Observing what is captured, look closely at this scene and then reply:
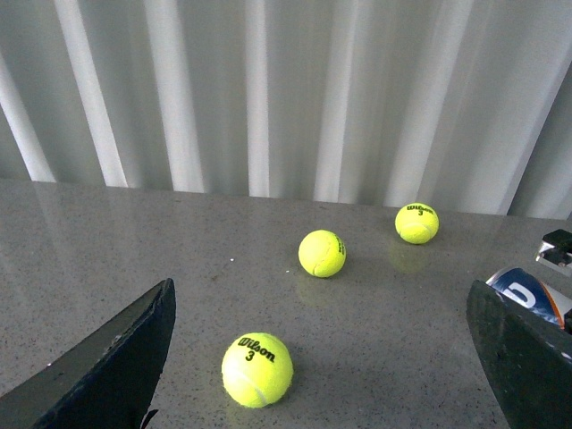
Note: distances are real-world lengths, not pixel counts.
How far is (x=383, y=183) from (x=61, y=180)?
0.672 metres

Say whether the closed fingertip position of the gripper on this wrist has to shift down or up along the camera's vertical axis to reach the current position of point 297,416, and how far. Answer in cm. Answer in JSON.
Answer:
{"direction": "down", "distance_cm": 16.8}

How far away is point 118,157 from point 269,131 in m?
0.299

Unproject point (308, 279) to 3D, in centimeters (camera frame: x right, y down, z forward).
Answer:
(3.3, 8.5, 51.2)

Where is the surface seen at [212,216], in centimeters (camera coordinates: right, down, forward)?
(-13.2, -0.6, 64.4)

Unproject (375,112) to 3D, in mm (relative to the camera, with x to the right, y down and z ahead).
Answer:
(159, -190, 628)

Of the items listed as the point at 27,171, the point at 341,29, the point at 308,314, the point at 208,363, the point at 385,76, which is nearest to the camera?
the point at 208,363

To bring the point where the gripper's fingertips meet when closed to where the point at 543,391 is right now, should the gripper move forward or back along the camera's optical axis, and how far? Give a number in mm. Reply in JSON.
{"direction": "back", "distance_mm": 28}

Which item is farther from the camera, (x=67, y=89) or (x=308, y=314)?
(x=67, y=89)

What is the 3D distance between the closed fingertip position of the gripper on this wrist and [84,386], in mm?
60

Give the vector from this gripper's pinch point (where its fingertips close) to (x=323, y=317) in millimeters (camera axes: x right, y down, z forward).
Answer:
(38, 103, 350)

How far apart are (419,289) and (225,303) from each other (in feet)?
0.897

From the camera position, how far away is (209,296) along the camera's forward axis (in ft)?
1.545

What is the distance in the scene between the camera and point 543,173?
0.668m

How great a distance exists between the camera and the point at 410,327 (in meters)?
0.446

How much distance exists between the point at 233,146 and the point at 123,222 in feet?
0.801

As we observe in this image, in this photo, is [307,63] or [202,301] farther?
[307,63]

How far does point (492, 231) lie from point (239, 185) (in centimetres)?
49.5

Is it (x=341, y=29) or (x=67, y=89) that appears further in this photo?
(x=67, y=89)

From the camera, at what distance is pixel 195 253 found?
1.800 ft

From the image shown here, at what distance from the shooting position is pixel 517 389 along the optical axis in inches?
3.18

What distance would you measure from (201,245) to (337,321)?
0.248 m

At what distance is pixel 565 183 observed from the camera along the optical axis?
0.666 meters

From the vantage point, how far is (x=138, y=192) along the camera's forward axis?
70.2 centimetres

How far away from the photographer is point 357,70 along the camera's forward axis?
1.889 ft

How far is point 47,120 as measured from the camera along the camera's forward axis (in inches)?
26.83

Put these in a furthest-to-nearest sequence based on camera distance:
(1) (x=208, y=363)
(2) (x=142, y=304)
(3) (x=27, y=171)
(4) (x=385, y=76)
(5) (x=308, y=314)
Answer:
(3) (x=27, y=171), (4) (x=385, y=76), (5) (x=308, y=314), (1) (x=208, y=363), (2) (x=142, y=304)
